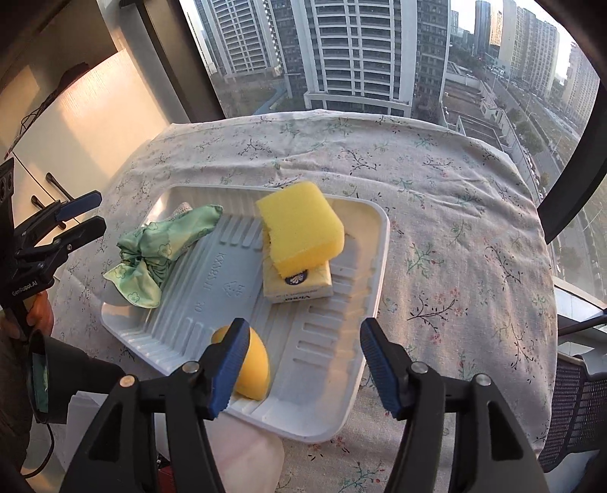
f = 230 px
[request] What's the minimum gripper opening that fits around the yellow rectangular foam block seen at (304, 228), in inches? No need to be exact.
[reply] About 2 inches.
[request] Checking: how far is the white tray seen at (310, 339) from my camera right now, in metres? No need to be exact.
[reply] 0.18 metres.
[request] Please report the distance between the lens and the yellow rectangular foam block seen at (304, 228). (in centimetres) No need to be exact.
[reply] Maybe 17 centimetres.
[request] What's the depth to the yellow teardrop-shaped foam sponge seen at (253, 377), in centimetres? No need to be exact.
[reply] Its depth is about 14 centimetres.
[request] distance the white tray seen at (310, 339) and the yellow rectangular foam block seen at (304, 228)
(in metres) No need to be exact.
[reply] That's roughly 0.09 metres.
